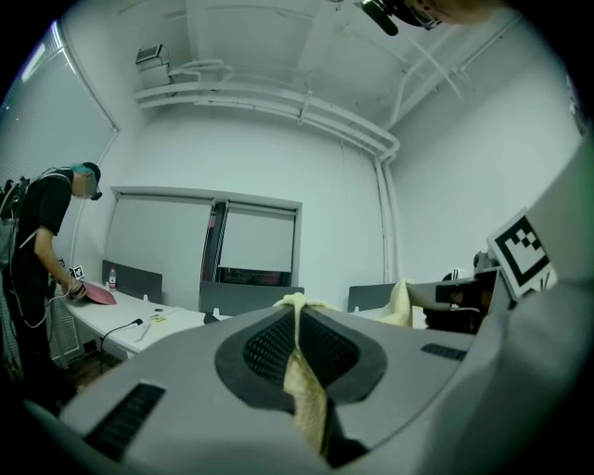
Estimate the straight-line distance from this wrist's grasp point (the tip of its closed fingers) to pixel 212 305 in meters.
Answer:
1.106

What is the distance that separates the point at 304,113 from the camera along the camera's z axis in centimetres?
122.7

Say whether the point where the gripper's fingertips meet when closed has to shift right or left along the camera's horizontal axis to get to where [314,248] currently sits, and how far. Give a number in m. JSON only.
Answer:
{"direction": "right", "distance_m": 0.153}

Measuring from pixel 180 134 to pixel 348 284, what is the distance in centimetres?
242.5

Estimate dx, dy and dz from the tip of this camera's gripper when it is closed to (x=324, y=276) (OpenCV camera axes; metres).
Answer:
(0.246, 0.309, 1.123)

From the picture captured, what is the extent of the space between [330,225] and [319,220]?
12.7 cm

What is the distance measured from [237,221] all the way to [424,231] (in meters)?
2.048

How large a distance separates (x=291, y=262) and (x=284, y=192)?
26.75 inches

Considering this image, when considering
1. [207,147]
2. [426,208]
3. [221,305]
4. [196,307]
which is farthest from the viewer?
[426,208]

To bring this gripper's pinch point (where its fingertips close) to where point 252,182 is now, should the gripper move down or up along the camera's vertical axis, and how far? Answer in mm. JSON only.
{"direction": "up", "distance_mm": 561}

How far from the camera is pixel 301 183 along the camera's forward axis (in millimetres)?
1353

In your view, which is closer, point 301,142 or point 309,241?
point 309,241

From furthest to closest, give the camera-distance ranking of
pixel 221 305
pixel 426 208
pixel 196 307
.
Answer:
pixel 426 208 → pixel 196 307 → pixel 221 305

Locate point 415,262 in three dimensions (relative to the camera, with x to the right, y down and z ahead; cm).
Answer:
(138.6, 29.2, 133.8)

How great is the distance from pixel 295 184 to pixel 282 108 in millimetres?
881

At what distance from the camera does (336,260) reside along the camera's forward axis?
130.0cm

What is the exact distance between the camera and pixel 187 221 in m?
1.119

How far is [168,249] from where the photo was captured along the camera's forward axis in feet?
3.354

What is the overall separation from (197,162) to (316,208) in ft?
4.153

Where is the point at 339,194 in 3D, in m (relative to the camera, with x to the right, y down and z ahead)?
(0.467, -0.467, 1.460)

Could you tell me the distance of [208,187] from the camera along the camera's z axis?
43.21 inches

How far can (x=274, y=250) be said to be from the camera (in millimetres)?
1349

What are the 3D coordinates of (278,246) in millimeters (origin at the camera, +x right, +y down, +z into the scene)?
(-172, 91, 1369)

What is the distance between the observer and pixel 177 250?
1.049m

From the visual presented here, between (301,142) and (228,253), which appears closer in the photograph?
(228,253)

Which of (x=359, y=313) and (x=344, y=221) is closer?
(x=359, y=313)

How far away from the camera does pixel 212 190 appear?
3.645ft
